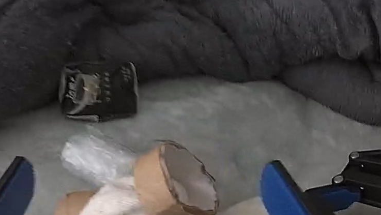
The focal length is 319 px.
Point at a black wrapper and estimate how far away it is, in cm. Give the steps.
Pixel: (98, 90)
Edges: (59, 93), (137, 91)
Apparent span = sqrt((137 - 59)^2 + (93 - 91)^2) = 78 px
Actual span: about 7.7 cm
Depth = focal length * actual span / apparent span = 319 * 7.7 / 78 = 31.5 cm
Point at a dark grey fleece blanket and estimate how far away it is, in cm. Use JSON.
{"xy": [97, 2], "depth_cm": 34.7}
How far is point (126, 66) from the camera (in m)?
0.321
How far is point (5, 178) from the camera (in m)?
0.094
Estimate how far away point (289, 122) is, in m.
0.291
